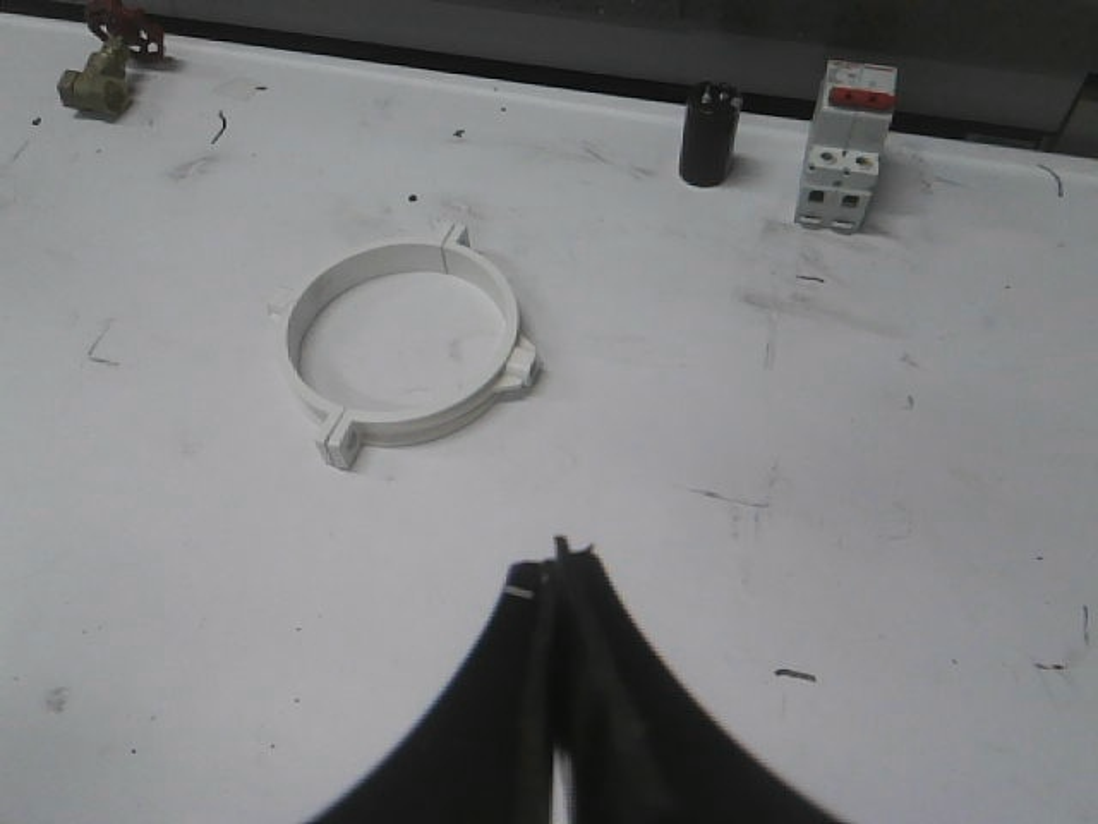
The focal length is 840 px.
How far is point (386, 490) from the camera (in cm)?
39.0
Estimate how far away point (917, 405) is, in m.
0.40
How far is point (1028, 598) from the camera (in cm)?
34.7
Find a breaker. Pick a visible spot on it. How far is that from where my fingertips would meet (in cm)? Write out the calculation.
Where the fingertips would meet: at (565, 624), depth ≈ 11.7 cm
Breaker: at (855, 103), depth ≈ 42.9 cm
Ahead = object depth - fingertip depth = 42.9 - 11.7 = 31.2 cm
Right of the fingertips ≈ 15.4 cm
Down from the fingertips ≈ -17.7 cm
Total distance = √(ahead² + right² + down²) = √(31.2² + 15.4² + (-17.7)²) = 39.0 cm
